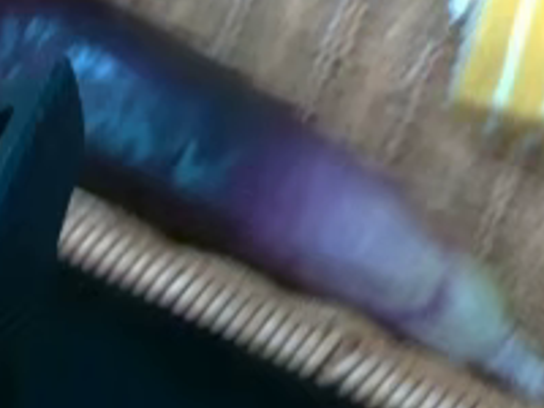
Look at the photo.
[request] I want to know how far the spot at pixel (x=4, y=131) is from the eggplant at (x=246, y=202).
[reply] Looks like 9.6 centimetres.
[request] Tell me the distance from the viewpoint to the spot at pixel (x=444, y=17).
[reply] It's roughly 24.2 centimetres from the lens.
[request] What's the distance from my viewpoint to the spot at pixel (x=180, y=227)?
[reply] Its depth is about 20.9 centimetres.
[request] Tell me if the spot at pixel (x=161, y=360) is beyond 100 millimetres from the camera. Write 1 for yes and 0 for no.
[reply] 1
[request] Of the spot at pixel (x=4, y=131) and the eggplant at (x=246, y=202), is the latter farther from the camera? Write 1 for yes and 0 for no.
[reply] 1
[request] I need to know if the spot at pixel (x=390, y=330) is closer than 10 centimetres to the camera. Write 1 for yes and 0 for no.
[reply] 0
